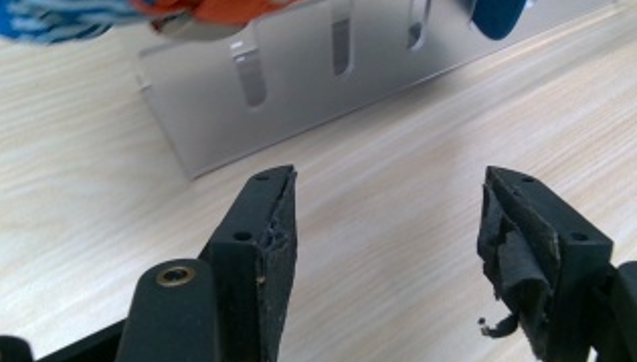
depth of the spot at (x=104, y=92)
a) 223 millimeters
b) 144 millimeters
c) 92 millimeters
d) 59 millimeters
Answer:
a
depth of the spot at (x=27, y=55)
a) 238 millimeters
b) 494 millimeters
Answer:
a
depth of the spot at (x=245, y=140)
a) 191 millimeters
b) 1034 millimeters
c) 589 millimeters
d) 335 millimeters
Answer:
a
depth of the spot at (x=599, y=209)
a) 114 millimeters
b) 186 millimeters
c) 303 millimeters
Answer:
b
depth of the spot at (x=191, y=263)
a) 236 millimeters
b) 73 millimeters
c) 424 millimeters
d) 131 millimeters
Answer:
b
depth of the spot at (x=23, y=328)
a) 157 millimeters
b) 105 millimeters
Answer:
a
